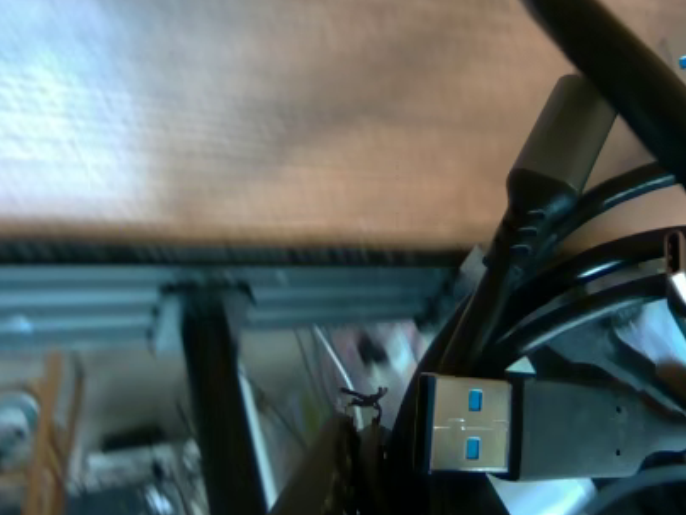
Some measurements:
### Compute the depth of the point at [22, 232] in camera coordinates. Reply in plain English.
The depth is 255 millimetres.

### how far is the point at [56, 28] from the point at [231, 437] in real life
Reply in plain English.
My estimate is 178 millimetres.

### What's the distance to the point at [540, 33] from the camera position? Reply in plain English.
I'd say 248 millimetres.

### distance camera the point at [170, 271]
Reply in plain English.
The depth is 283 millimetres.

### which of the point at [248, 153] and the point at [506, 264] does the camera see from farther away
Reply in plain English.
The point at [248, 153] is farther.

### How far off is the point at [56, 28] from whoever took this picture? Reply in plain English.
Its depth is about 193 millimetres.

